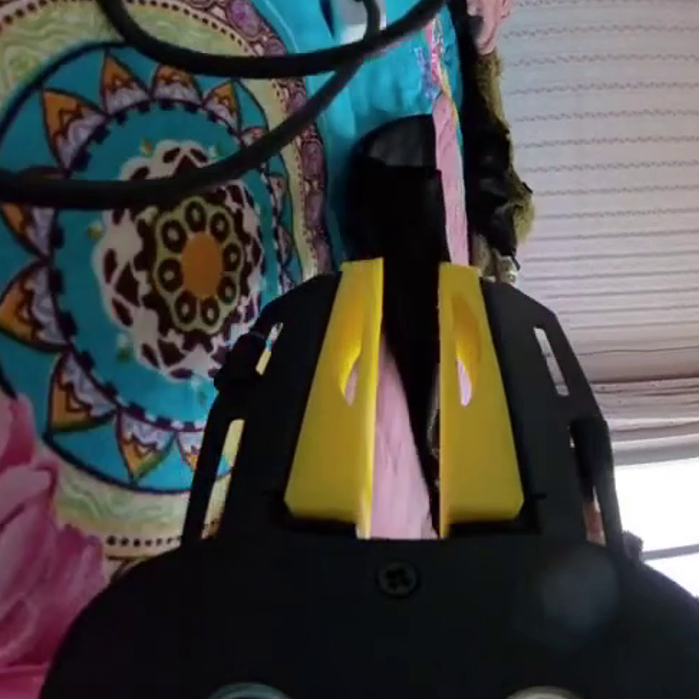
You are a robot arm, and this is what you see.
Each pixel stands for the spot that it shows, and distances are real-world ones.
Input: How far would I have to move to get from point 203,15 to point 543,152 in a straight line?
Output: 2.273 metres
Input: What depth would a depth sensor at the camera report for point 659,445?
Output: 2.519 metres
Input: Check whether the distance from the camera to point 203,15 exceeds 0.05 metres. Answer yes or no.
Output: yes
Input: Checking: how far is point 656,405 from my camera right now?
Output: 2.454 metres
Input: Give the range difference of point 543,152 relative to point 171,342.
Output: 1.738 metres
Input: Estimate the camera's range to point 144,494.
Output: 0.108 metres
Input: Find the distance between point 216,319 and the camera.
Output: 0.135 metres
